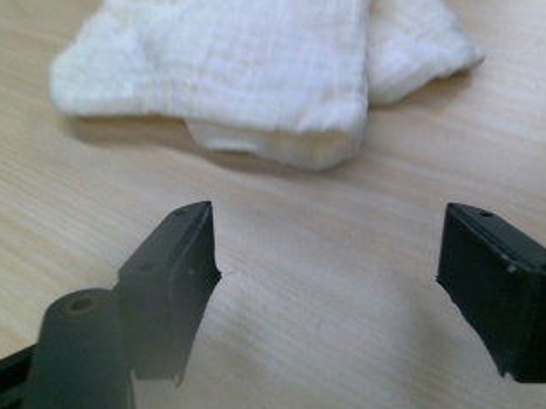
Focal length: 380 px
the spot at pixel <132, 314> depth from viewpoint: 6.5cm
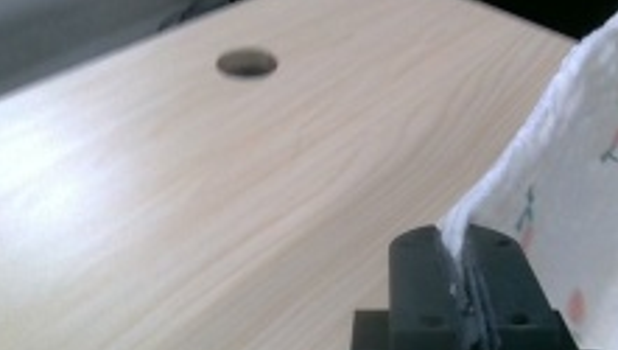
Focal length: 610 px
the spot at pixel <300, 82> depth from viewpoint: 49.6cm
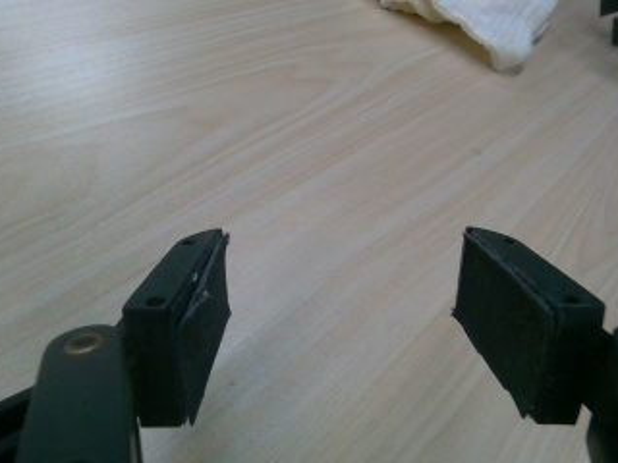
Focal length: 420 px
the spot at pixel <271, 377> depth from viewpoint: 14.2cm
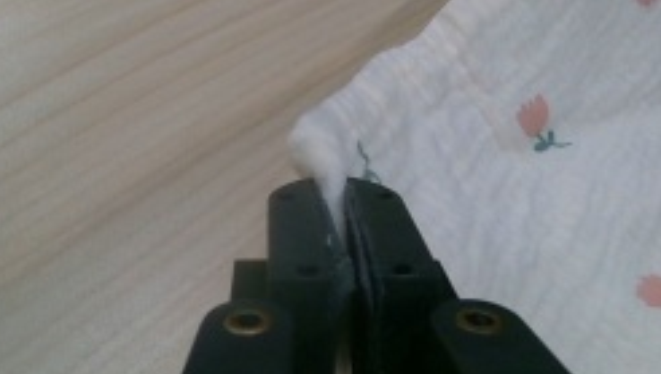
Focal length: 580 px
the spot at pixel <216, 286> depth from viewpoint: 14.8cm
